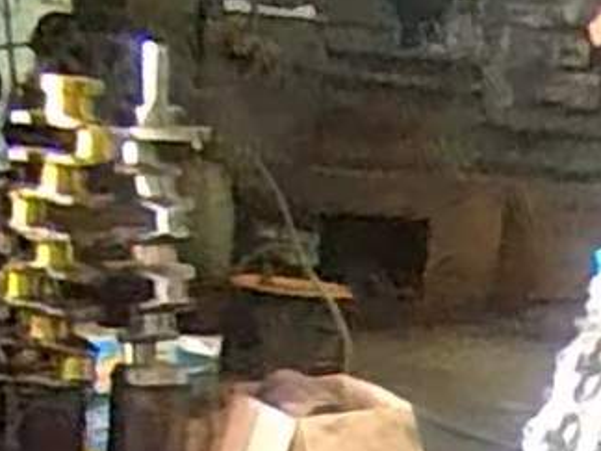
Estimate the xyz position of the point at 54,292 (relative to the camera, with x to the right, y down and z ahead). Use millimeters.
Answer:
(-361, 98, 2067)

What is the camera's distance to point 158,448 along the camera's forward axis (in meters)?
2.119

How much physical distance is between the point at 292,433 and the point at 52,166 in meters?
0.521

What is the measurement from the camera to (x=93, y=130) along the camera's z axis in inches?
80.34

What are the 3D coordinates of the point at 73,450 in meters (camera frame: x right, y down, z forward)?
(-0.359, 0.355, 2.219)

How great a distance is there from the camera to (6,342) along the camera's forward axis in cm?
209.2

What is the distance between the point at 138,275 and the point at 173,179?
159mm

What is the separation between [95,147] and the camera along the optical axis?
203.7 centimetres

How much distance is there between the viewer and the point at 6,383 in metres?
2.181

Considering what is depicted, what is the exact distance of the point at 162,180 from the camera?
2.135 meters

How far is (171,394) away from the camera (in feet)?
6.856

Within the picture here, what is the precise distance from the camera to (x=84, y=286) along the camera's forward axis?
2066 mm

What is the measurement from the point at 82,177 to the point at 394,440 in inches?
23.31

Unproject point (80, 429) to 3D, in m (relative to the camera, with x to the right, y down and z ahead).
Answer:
(-0.345, 0.320, 2.203)

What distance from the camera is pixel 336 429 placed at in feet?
6.813

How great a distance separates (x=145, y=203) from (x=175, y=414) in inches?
12.80

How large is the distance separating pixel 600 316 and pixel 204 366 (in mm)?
687
